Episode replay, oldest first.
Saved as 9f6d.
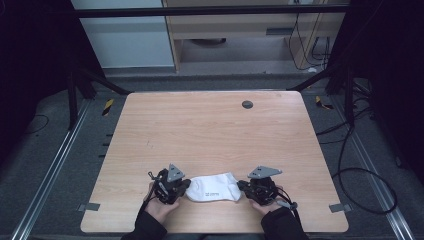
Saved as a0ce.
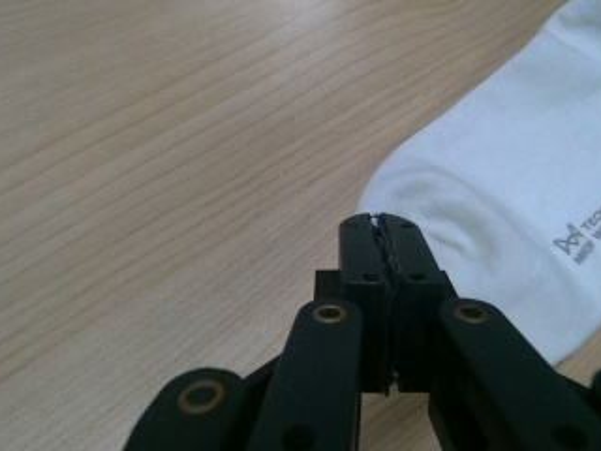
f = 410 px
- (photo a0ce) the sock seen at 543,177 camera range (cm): 13.1
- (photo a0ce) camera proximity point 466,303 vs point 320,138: point 466,303
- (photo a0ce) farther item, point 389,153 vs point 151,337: point 389,153
